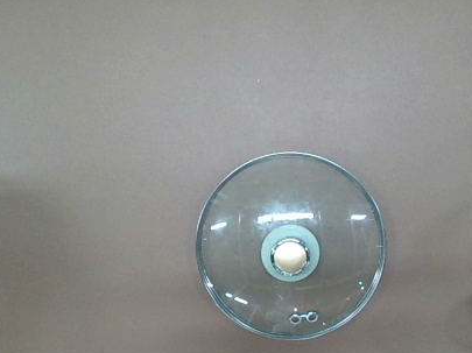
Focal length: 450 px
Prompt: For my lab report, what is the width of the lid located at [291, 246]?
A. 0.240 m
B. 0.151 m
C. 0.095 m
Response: A

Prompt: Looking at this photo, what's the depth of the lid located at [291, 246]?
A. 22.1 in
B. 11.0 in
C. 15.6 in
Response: A

